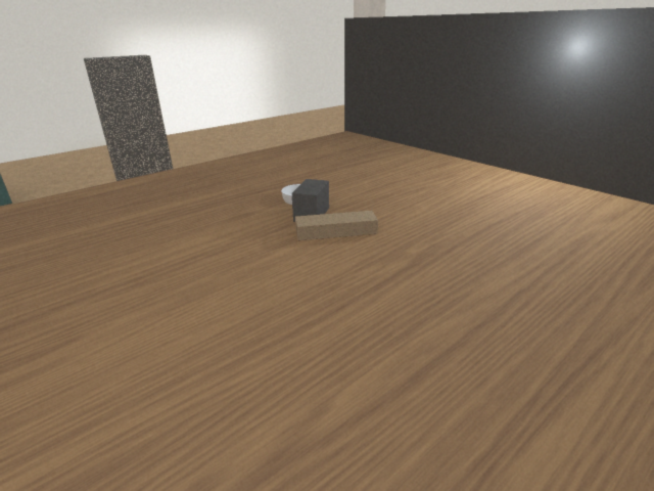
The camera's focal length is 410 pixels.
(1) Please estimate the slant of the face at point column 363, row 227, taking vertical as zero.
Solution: 0 degrees
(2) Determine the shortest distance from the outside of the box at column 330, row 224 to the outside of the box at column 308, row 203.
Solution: 0.6 inches
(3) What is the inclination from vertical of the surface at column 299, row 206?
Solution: 0 degrees
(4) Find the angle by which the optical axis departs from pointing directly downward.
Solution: 62 degrees
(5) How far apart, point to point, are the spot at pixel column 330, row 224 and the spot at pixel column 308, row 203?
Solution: 3.0 inches
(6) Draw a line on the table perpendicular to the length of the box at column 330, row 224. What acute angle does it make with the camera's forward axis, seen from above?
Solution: 9 degrees
